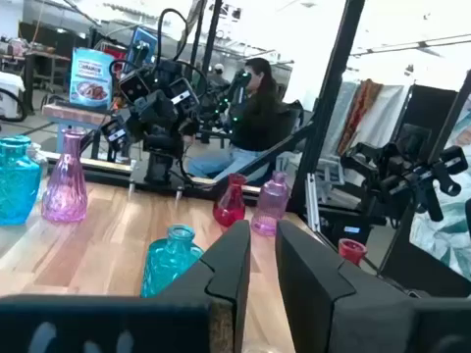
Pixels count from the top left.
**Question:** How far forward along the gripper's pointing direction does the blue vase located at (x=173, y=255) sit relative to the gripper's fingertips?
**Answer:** About 18.9 centimeters

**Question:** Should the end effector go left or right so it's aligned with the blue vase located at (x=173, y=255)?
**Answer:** Left

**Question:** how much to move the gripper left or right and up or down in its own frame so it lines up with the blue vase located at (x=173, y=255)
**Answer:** 7.8 centimeters left and 13.3 centimeters down

